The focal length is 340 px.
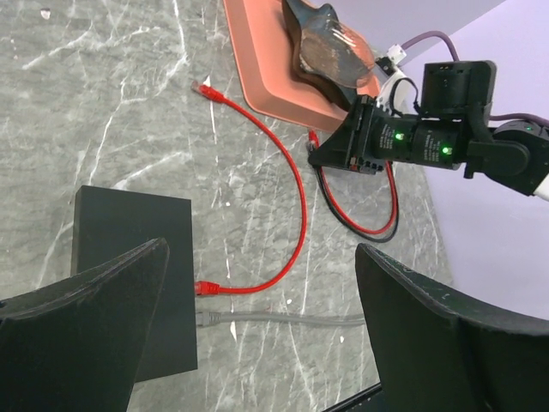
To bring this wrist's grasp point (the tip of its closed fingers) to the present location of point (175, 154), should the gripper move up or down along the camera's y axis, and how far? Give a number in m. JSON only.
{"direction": "up", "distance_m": 0.076}

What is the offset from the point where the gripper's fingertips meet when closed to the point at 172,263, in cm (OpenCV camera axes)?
(-8.6, 3.3, 15.6)

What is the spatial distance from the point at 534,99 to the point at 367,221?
1.528 ft

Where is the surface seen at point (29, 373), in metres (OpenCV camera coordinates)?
(-0.049, 0.033, 0.067)

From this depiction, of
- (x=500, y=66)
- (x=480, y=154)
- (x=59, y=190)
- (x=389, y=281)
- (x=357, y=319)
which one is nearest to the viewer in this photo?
(x=389, y=281)

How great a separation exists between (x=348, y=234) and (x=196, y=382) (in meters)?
0.317

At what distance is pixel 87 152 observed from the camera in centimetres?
30.8

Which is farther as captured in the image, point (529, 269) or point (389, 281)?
point (529, 269)

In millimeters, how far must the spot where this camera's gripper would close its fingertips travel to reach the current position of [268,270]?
265

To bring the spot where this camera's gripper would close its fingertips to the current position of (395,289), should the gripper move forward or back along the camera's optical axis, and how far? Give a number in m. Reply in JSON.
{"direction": "back", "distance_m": 0.050}

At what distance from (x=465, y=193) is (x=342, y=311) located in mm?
503

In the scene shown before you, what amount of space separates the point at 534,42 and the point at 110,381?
0.928 m

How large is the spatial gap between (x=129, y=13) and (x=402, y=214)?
1.871 ft

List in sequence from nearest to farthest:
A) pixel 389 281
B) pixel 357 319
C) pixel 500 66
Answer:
pixel 389 281, pixel 357 319, pixel 500 66

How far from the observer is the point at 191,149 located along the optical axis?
1.263 feet

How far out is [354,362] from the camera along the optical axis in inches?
18.20

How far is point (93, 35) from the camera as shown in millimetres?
344

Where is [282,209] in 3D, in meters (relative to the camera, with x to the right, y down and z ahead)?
(0.013, 0.002, 0.454)

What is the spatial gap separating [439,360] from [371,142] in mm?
395

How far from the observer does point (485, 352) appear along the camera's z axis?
0.057 meters

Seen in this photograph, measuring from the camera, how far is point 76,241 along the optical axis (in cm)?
26.6

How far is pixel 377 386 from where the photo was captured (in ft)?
1.573

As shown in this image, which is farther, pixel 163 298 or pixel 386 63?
pixel 386 63

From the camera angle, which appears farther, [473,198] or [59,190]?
[473,198]

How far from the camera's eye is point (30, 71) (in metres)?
0.295

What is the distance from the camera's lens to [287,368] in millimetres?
387

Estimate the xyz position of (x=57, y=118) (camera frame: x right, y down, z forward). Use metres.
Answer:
(-0.194, -0.081, 0.299)
